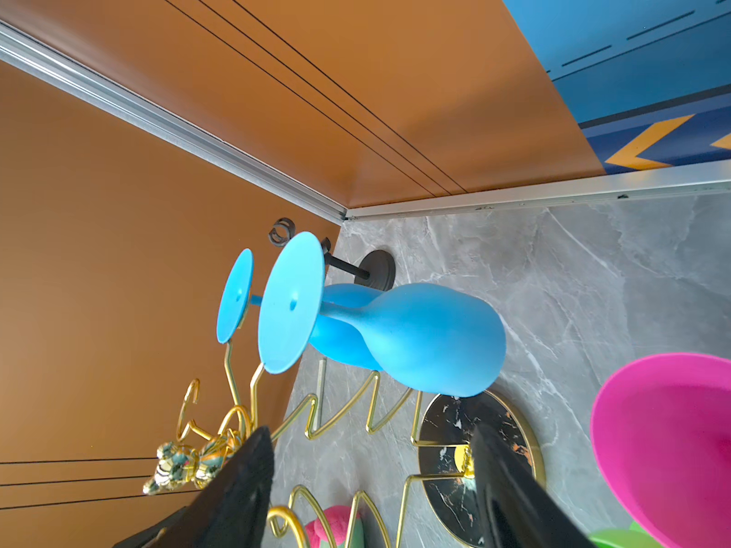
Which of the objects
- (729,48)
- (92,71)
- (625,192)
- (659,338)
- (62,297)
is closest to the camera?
(729,48)

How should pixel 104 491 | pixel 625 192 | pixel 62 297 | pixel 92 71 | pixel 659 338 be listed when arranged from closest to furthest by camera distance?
pixel 659 338, pixel 625 192, pixel 92 71, pixel 62 297, pixel 104 491

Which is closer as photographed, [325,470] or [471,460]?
[471,460]

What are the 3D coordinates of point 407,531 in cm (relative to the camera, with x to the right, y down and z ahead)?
(5.7, 32.1, 41.9)

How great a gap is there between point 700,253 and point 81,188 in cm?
87.8

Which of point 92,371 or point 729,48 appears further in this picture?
point 92,371

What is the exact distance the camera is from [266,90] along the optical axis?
1.418ft

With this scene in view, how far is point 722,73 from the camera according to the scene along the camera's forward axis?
0.719 feet

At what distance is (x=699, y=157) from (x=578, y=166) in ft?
0.339

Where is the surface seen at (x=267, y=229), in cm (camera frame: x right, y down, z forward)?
(-24.1, -10.5, 76.4)

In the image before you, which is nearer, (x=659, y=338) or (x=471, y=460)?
(x=659, y=338)

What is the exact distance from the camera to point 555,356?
1.099ft

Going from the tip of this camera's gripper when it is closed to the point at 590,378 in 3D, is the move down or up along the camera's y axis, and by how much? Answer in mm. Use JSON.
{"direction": "down", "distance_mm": 50}

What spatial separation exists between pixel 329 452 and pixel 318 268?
0.538 meters

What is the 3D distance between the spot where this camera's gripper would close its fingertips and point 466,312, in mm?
148

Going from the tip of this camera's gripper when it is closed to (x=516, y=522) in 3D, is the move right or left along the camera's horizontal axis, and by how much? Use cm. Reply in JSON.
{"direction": "right", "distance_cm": 3.2}

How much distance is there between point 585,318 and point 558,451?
13.0cm

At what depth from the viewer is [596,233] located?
13.20 inches

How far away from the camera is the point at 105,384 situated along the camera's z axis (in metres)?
0.617

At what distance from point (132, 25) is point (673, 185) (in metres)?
0.646

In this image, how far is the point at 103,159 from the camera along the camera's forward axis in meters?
0.580

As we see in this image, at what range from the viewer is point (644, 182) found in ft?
1.051

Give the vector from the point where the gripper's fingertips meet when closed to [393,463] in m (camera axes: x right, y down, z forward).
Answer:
(0.042, 0.217, 0.371)

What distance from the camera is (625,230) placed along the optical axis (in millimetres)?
315

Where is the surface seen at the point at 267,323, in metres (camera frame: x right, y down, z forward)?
(-0.061, 0.028, 0.194)

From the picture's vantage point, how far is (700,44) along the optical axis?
0.206 metres

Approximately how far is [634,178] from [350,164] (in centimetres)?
42.0
